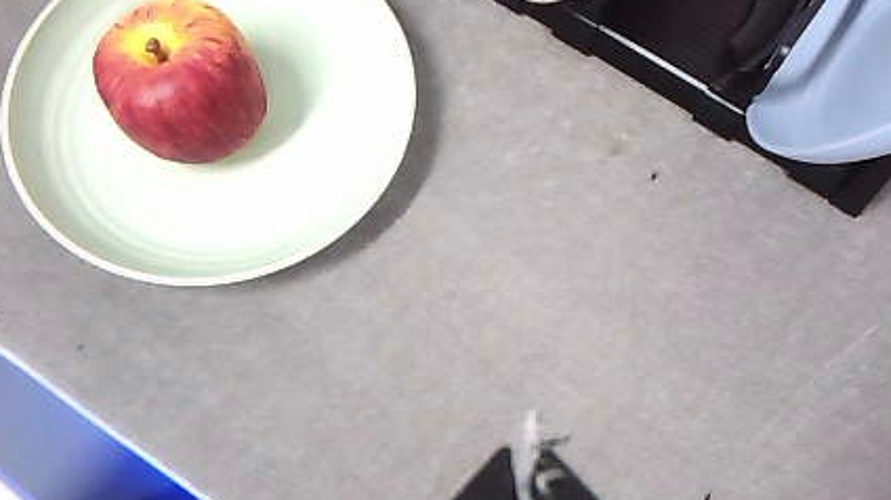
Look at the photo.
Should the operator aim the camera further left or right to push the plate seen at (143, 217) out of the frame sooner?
right
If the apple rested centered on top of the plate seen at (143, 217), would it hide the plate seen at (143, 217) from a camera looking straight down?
no
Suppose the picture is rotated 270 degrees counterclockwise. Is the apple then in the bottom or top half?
top
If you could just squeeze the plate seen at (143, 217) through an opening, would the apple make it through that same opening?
yes
